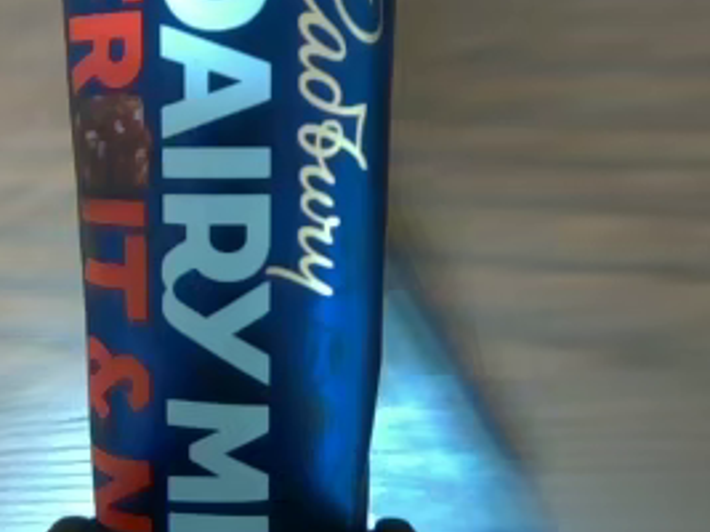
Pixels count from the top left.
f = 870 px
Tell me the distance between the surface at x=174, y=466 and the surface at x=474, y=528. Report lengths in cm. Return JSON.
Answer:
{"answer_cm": 15.4}
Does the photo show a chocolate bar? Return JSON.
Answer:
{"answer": true}
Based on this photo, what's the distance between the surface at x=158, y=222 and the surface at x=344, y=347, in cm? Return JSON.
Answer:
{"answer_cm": 2.1}
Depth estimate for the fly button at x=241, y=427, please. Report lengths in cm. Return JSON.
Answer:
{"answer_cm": null}
